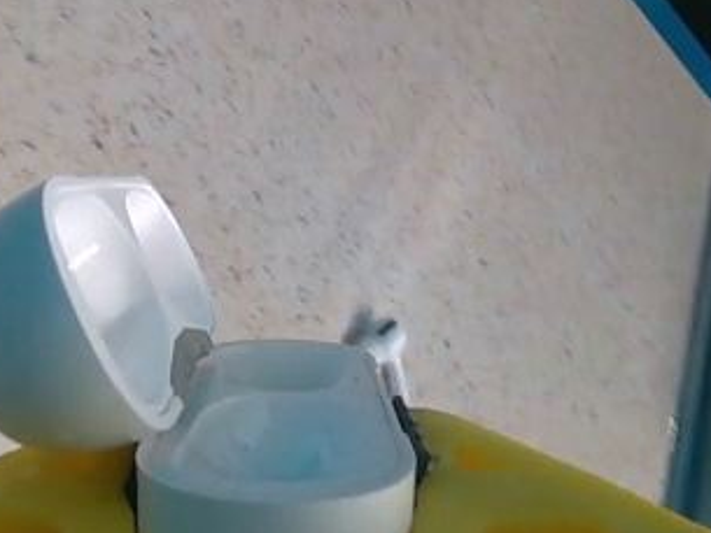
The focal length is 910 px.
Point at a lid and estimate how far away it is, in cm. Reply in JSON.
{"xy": [80, 320], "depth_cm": 6.2}
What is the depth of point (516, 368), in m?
0.41
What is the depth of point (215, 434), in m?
0.07
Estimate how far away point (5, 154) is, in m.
0.29
